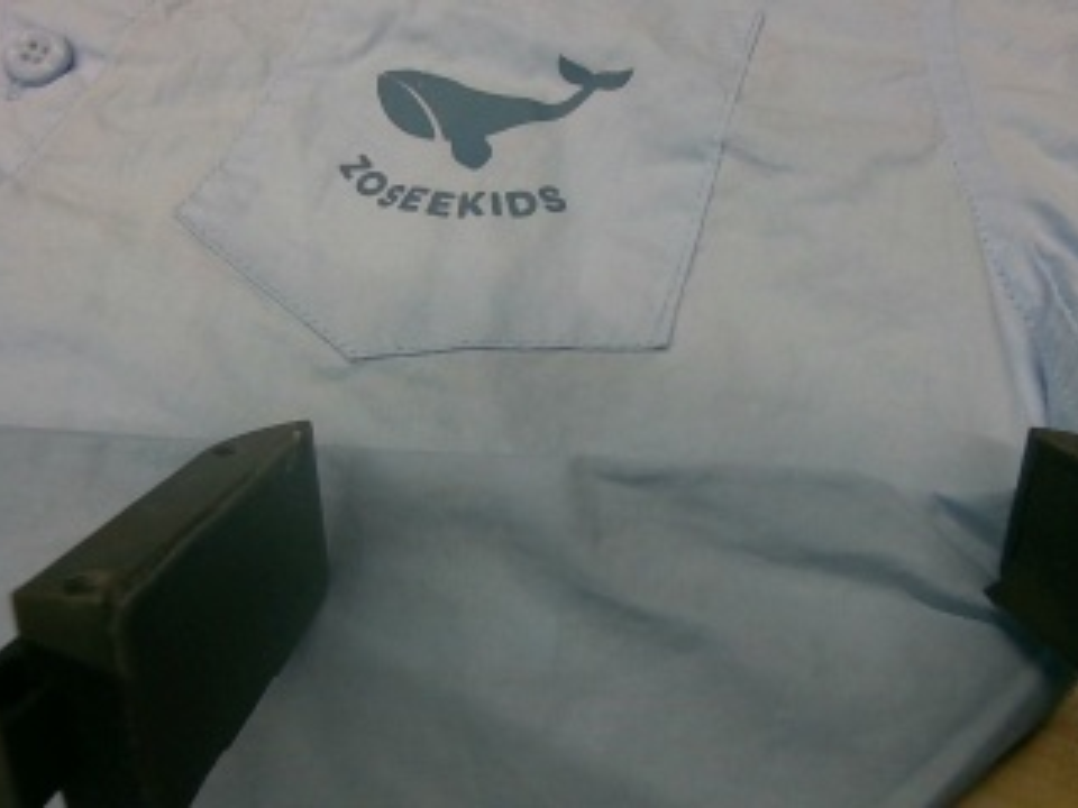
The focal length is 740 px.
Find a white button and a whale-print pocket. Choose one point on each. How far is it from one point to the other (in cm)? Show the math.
White button: pixel (38, 55), depth ≈ 14.2 cm
Whale-print pocket: pixel (456, 193), depth ≈ 12.6 cm
Offset across the image ≈ 9.1 cm
Depth offset = 14.2 - 12.6 = 1.6 cm
Straight-line distance = sqrt(offset across the image^2 + depth offset^2) = sqrt(9.1^2 + 1.6^2) = 9.2 cm
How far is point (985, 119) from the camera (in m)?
0.133
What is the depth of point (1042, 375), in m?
0.096
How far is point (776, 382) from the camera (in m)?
0.108
